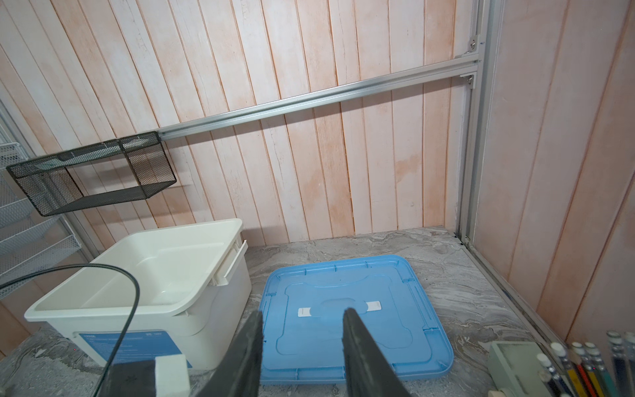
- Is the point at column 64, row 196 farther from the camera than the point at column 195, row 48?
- yes
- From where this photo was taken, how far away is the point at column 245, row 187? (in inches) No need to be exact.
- approx. 26 in
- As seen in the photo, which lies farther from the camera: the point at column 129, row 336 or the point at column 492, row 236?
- the point at column 492, row 236
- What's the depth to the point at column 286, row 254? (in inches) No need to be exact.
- approx. 25 in
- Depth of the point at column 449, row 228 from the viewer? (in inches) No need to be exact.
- approx. 24 in
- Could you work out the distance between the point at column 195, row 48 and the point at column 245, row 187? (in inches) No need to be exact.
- approx. 13 in
